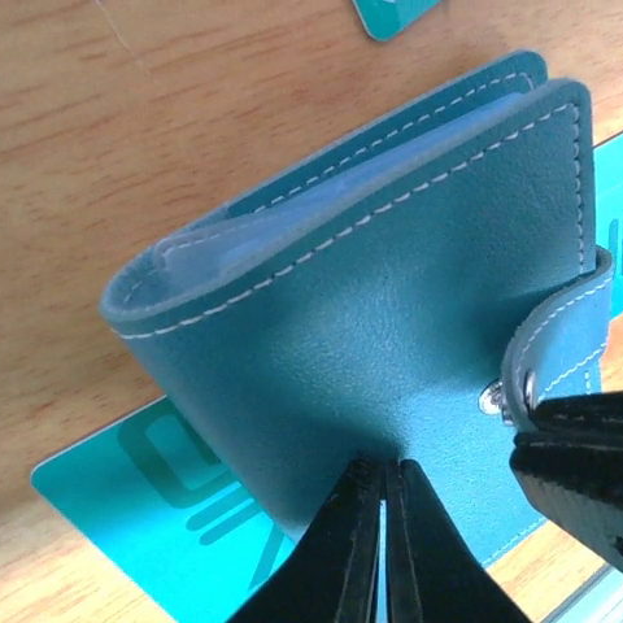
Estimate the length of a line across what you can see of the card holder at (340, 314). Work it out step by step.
Actual size ≈ 7.2 cm
Opposite edges: (222, 458), (600, 248)
Apparent size = √((600 − 222)² + (458 − 248)²) = 432 px
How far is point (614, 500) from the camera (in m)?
0.06
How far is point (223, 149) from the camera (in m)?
0.07
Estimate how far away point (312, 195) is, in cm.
7.5
